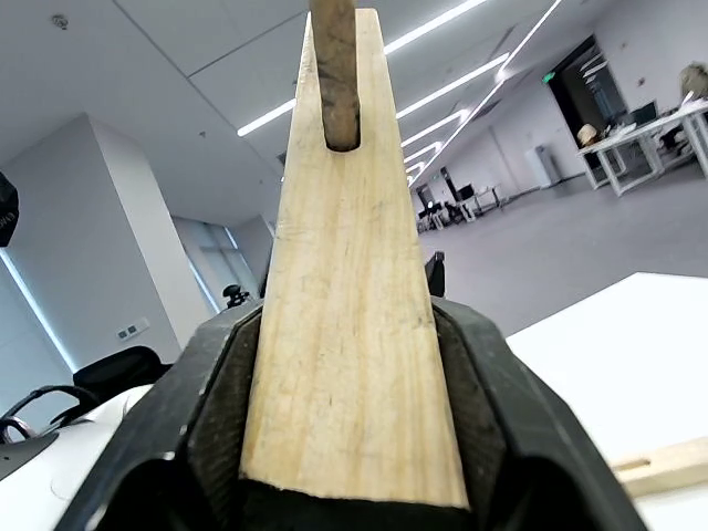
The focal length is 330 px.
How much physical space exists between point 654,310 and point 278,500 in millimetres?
728

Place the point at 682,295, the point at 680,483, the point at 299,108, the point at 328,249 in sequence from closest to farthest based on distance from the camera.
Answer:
1. the point at 328,249
2. the point at 299,108
3. the point at 680,483
4. the point at 682,295

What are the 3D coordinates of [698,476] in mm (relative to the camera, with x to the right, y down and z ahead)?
(313, 170, 292)

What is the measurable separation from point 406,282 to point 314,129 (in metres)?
0.06

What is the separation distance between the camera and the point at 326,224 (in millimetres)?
91

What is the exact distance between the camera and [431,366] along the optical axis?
0.07 m

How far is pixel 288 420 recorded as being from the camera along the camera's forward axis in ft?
0.21

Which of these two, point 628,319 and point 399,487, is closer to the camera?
point 399,487

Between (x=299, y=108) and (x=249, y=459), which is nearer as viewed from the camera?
(x=249, y=459)

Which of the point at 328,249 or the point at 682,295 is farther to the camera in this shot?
the point at 682,295

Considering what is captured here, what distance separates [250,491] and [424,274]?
0.190 ft

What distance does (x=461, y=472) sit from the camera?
6.0 centimetres

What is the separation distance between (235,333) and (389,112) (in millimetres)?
90

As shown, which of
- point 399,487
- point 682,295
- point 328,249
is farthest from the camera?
point 682,295

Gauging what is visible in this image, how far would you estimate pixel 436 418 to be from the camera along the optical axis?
65 mm

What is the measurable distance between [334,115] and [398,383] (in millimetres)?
78

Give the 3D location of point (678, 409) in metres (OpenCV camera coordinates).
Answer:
(0.370, 0.139, 0.374)

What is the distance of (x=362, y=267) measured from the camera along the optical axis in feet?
0.28

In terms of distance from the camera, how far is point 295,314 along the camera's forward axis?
7.8 cm

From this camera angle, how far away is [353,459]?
0.204ft

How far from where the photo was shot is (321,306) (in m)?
0.08

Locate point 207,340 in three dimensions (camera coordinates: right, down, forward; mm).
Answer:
(-29, 11, 69)

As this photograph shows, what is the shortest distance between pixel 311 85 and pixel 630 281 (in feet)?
2.67
